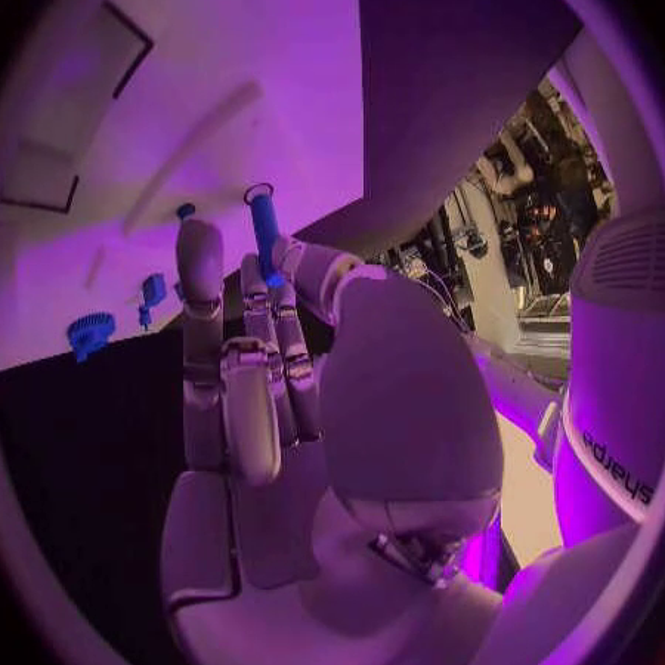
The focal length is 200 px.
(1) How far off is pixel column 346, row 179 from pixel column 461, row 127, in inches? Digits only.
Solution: 5.0
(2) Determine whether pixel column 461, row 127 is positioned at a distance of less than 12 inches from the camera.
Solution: Yes
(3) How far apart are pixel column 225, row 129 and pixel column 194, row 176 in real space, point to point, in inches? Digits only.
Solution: 1.1
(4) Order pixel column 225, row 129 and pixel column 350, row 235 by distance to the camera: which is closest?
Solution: pixel column 225, row 129
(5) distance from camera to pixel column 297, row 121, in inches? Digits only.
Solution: 3.4
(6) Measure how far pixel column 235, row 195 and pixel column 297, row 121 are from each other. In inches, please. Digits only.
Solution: 2.2
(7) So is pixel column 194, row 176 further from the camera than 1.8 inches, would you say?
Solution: Yes
